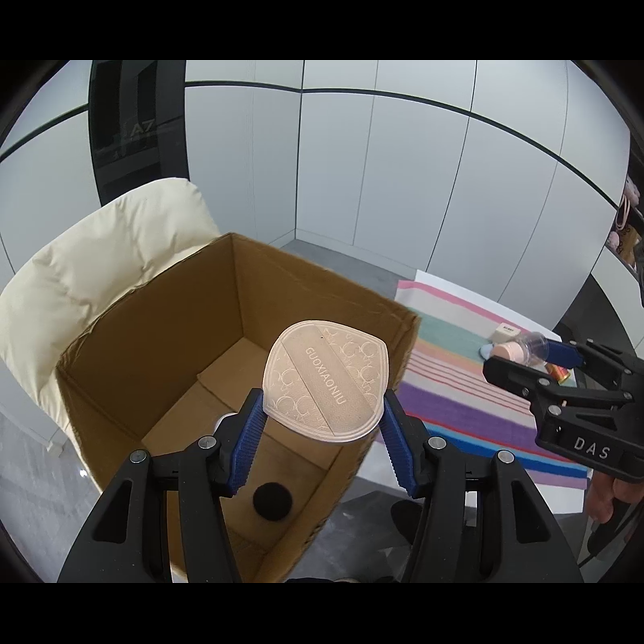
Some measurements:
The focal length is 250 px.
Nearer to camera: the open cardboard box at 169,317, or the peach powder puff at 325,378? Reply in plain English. Looks like the peach powder puff.
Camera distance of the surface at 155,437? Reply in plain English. Somewhere near 305 mm.
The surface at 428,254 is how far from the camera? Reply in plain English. It's about 1223 mm away.
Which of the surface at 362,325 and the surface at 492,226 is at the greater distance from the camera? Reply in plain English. The surface at 492,226 is further away.
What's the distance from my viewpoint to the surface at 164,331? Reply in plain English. Estimated at 277 mm.
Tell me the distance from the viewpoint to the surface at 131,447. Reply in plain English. 234 mm.
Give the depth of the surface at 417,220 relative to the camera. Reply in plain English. Looks like 1130 mm.
